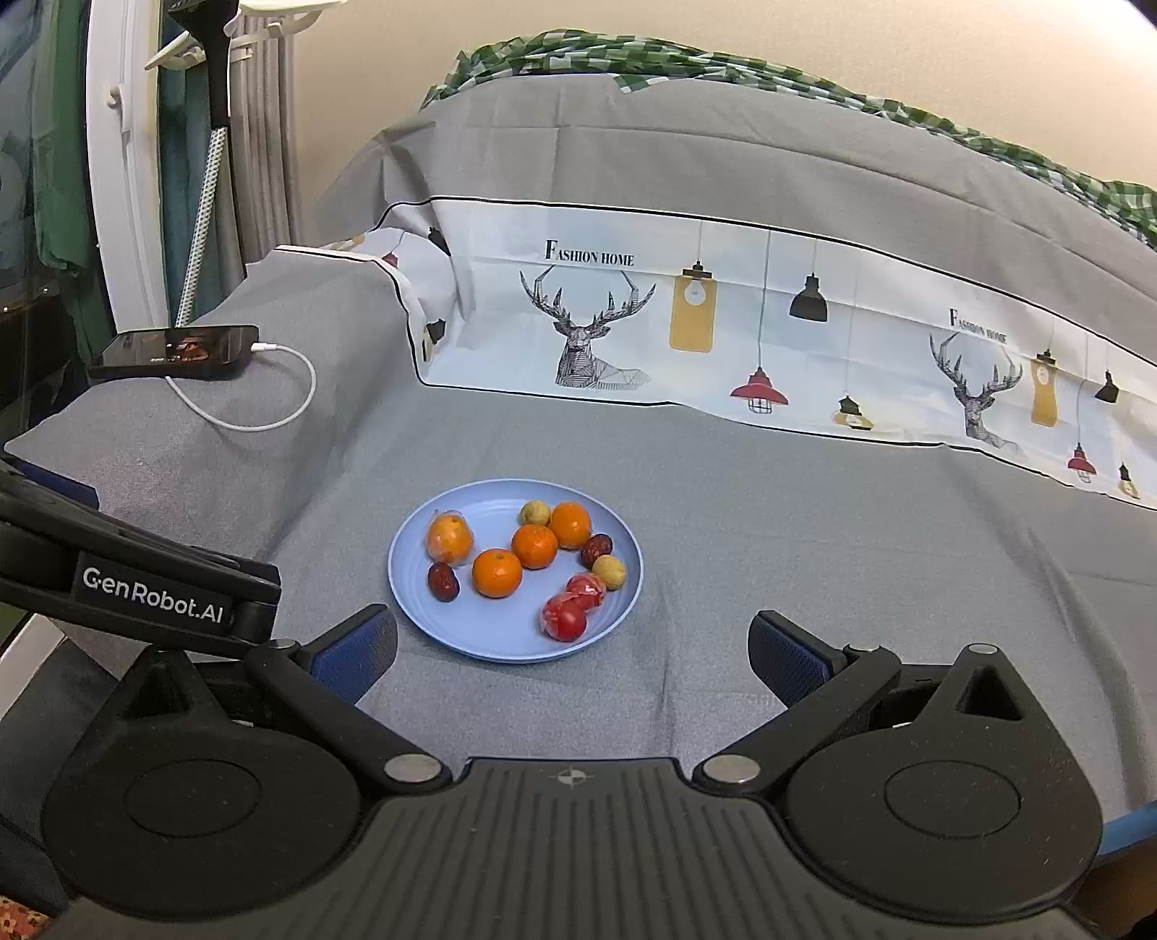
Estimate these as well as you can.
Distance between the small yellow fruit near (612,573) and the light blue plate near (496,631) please 4 inches.
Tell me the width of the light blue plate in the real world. 8 inches.
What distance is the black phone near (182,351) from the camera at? 14 inches.
